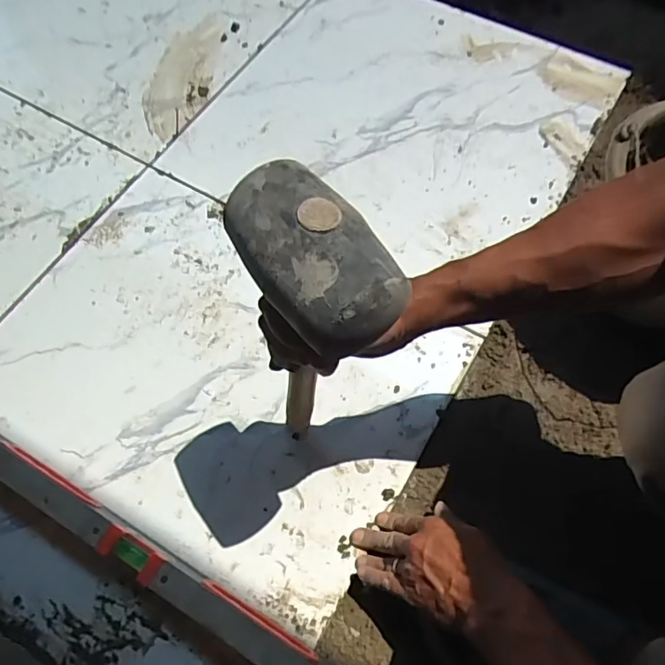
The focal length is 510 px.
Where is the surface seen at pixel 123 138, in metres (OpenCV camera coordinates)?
(-0.291, -0.270, 0.721)

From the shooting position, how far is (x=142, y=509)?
513 mm

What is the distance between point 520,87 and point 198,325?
58.2 cm

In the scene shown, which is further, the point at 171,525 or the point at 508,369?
the point at 508,369

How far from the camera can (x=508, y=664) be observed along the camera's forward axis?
32.7 cm

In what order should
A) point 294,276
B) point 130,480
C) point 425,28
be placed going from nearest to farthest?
point 294,276 < point 130,480 < point 425,28

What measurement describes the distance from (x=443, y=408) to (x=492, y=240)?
0.234 meters

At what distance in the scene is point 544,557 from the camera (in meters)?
0.488

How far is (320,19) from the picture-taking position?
81.1 cm

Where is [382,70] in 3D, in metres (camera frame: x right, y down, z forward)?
(0.074, -0.390, 0.774)

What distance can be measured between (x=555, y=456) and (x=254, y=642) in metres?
0.347

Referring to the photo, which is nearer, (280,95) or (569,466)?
(569,466)

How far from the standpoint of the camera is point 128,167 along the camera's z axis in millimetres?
701

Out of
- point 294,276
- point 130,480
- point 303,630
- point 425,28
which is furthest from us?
point 425,28

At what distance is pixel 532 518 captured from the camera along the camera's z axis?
50.7 cm

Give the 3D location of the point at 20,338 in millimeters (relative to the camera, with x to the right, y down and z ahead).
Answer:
(-362, 8, 593)

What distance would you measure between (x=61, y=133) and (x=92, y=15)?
0.793 ft

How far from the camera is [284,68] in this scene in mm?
775

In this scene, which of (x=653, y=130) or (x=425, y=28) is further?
(x=425, y=28)

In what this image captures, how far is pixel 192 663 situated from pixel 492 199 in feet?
2.040

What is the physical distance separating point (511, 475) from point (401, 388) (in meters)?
0.145

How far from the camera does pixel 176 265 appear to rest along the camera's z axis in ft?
2.075

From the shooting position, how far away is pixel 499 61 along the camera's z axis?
0.782m
